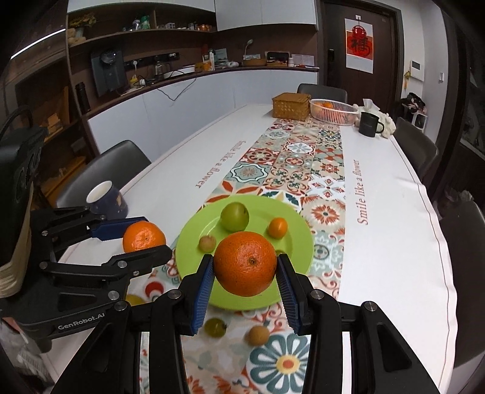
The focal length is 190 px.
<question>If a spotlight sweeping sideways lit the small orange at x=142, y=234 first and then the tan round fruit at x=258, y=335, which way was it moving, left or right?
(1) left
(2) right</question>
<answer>2</answer>
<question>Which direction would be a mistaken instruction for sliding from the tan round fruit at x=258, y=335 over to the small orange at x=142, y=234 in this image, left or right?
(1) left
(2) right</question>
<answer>2</answer>
